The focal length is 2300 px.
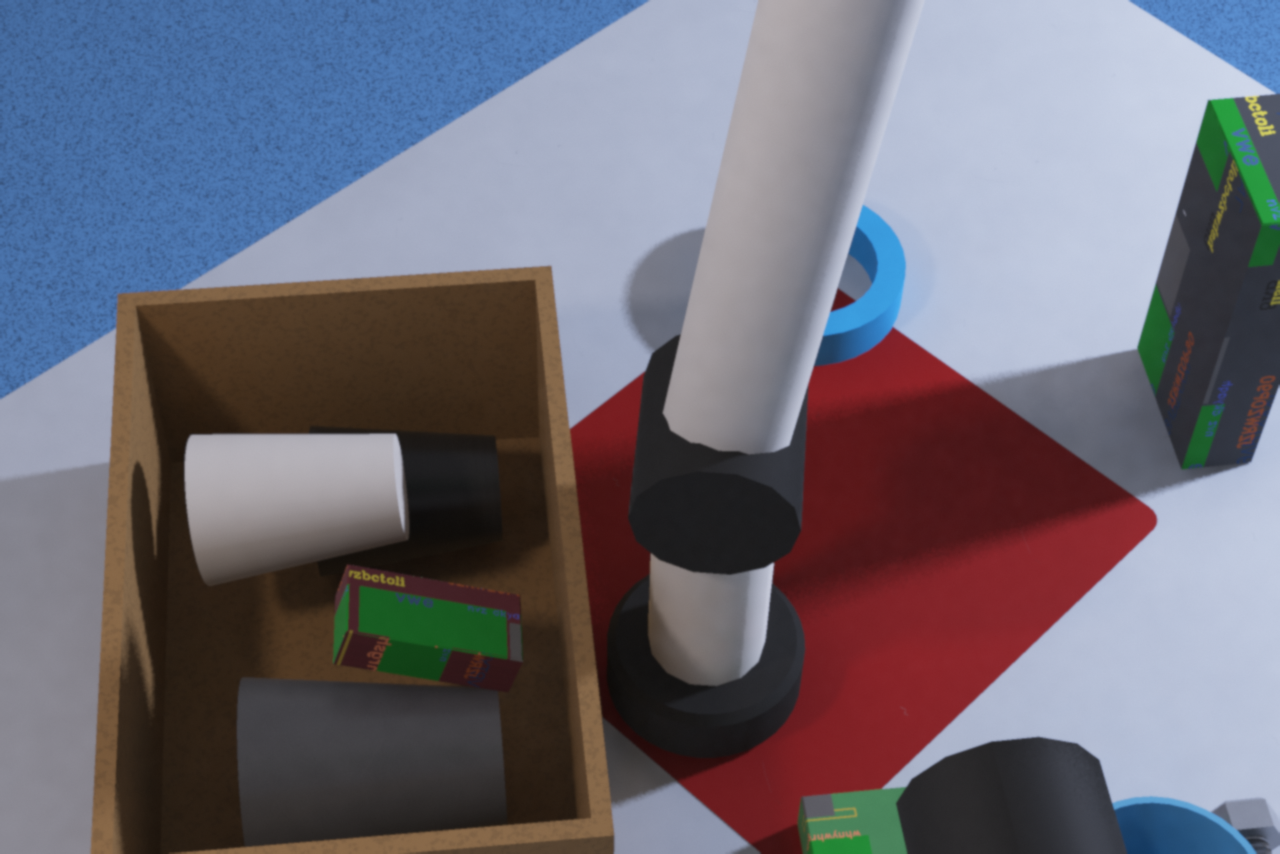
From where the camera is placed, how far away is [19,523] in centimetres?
112.5

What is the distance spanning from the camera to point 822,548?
3.687 ft

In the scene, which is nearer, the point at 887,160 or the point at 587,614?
the point at 587,614

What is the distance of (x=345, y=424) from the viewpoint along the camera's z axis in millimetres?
1137

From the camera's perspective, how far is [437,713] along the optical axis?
3.180 feet

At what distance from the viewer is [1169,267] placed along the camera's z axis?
1.146m

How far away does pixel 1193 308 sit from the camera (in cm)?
111.7

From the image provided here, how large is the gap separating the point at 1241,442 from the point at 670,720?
1.096ft

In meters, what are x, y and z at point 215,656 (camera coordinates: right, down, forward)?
(-0.198, 0.107, 1.075)

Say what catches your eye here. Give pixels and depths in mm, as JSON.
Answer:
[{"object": "box", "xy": [427, 629], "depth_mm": 969}]

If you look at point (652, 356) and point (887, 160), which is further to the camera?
point (887, 160)

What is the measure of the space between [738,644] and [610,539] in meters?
0.133

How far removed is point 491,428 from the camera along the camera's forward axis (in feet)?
3.778

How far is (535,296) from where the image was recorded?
1079 millimetres

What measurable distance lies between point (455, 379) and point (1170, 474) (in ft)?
1.185

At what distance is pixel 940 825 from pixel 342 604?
35.1cm

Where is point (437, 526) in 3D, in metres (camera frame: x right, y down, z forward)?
(-0.094, 0.046, 1.068)

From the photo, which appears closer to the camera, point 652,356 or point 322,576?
point 652,356
